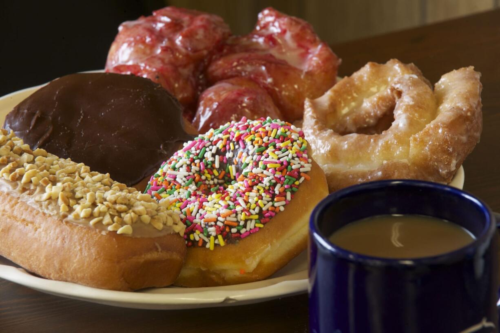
Input: Exceeds 6 in in width: the sprinkle doughnut at (241, 200)?
Output: No.
Input: Tell me how far into the scene the sprinkle doughnut at (241, 200) sits, measured from the camera. Tell me briefly.
Output: Approximately 17.1 in.
Input: Please tell me the depth of the doughnut at (102, 122) as seen from the camera. Tell me briefly.
Output: I'd say 20.1 in.
